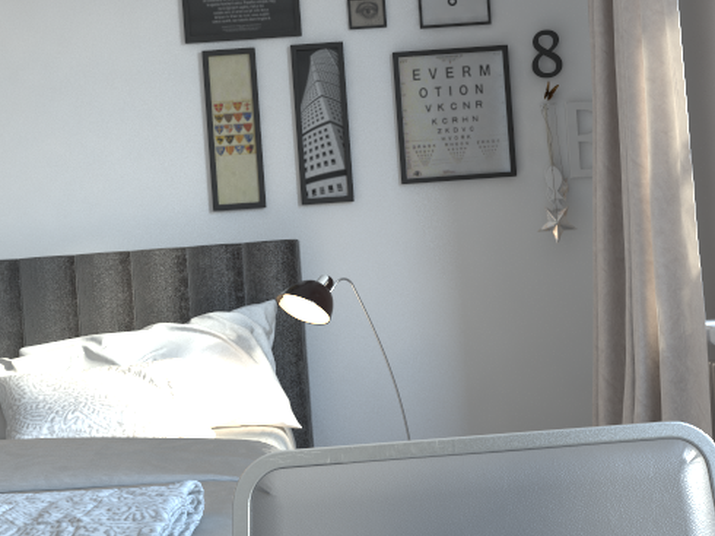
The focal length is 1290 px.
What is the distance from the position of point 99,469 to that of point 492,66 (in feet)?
6.55

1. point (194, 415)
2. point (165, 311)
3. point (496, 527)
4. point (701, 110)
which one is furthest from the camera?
point (165, 311)

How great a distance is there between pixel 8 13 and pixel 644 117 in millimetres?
2059

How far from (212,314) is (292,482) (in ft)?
9.00

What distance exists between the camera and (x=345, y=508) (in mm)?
1092

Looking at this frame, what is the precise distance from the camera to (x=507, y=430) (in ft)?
13.4

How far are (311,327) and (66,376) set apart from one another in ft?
2.98

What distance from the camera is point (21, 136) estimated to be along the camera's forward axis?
409cm

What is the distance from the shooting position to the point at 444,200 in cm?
409

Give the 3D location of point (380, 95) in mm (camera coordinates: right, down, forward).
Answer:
(72, -544, 4088)

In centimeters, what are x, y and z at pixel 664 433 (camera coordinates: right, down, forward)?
(27, 14, 111)

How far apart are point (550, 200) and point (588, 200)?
0.13 m

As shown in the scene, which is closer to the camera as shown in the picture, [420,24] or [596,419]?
[596,419]

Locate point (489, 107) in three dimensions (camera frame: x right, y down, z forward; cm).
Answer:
(42, -51, 408)

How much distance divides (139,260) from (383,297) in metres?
0.76

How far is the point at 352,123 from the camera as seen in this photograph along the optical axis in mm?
4088

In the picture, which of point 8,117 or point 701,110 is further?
point 8,117

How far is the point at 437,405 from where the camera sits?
409 cm

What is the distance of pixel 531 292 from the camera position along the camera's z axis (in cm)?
409

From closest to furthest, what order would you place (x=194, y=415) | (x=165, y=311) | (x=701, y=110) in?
(x=194, y=415) → (x=701, y=110) → (x=165, y=311)

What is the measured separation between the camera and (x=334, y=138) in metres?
4.08

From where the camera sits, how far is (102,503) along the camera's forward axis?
213 cm
